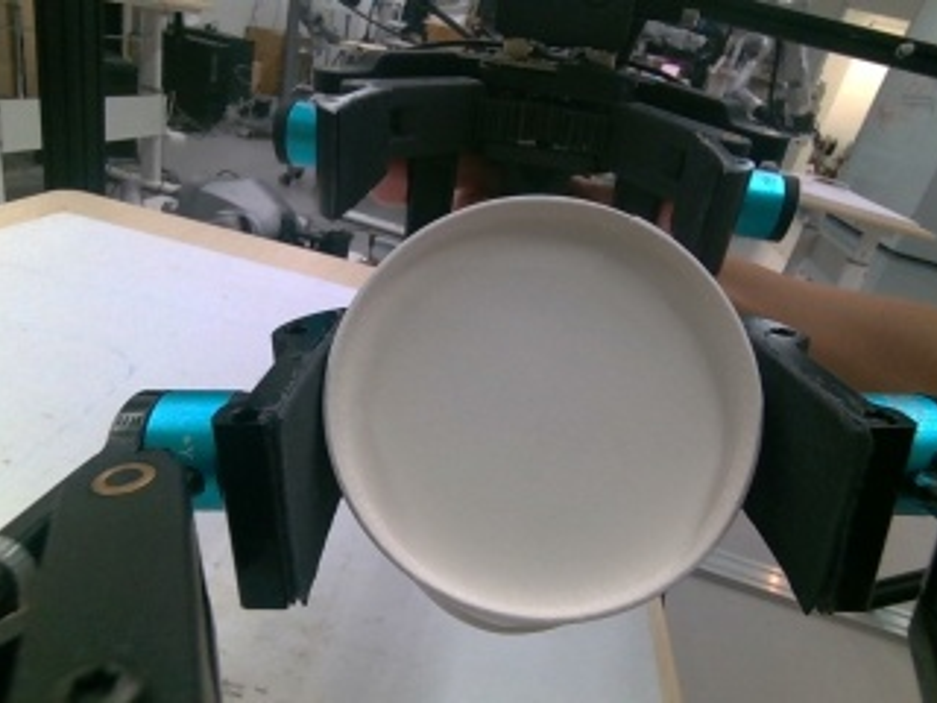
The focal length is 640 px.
- Report the depth value at the base disc at (537, 405). Tell me briefly.
- About 8.5 centimetres.
- In the real world, how wide is the base disc at (537, 405)? Answer in a sentence.
- I'd say 5.5 centimetres.
